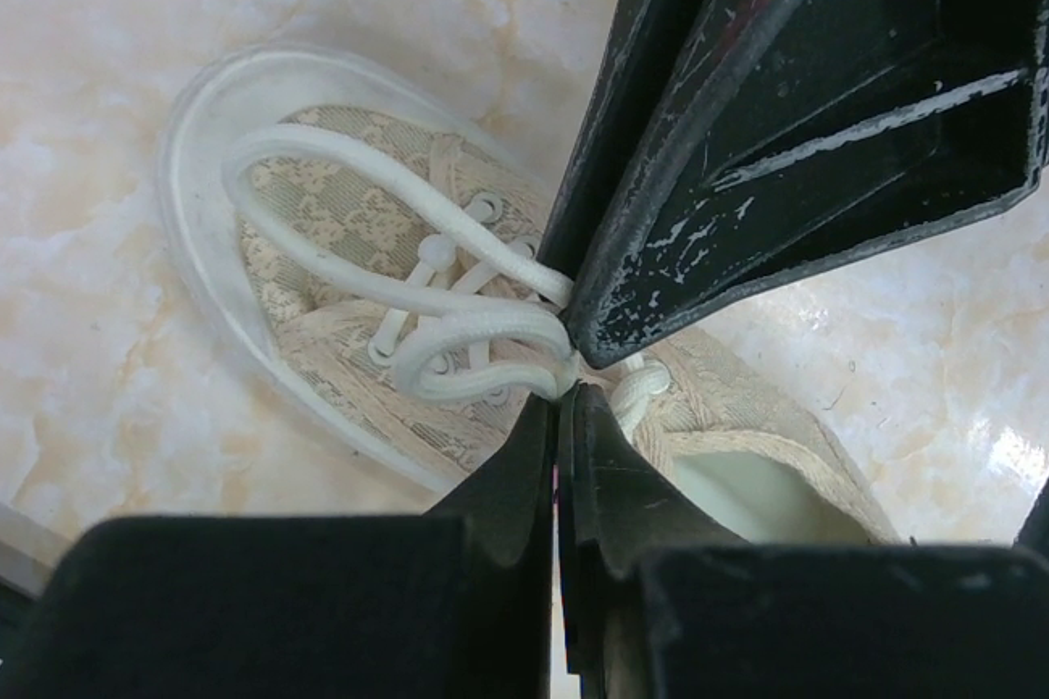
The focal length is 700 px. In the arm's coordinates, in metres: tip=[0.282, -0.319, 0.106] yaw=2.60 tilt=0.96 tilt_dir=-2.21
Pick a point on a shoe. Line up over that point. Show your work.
Shoe: pixel (355, 213)
Spot straight below the gripper: (535, 390)
Offset right in the image ≈ -0.055 m
Offset up in the image ≈ 0.050 m
Image right, in the arm's axes = (cos(yaw), sin(yaw)) = (cos(2.60), sin(2.60)) = (-0.857, 0.516)
Image up, in the arm's axes = (-sin(yaw), cos(yaw)) = (-0.516, -0.857)
Move = offset right × image right + offset up × image up = -0.055 × (-0.857, 0.516) + 0.050 × (-0.516, -0.857) = (0.021, -0.071) m
Target = tip + move = (0.282, -0.319) + (0.021, -0.071) = (0.303, -0.390) m
Length of the move = √(0.021² + (-0.071)²) = 0.074 m
Already lined up (within 0.02 m)? 0.074 ≥ 0.02, so no
